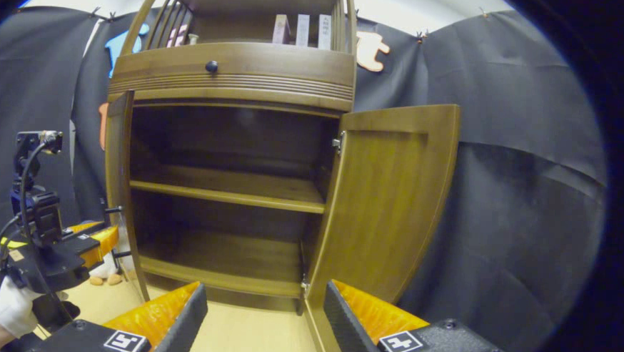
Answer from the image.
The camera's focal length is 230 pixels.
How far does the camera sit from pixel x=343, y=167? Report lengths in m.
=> 0.435
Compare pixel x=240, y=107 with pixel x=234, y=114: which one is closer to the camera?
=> pixel x=240, y=107
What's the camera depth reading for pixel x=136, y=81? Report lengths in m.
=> 0.354
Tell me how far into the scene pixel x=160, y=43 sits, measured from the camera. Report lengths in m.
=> 0.475
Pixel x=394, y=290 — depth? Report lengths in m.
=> 0.212
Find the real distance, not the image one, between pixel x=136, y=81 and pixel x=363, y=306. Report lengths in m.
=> 0.576
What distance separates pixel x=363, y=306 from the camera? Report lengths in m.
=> 0.107
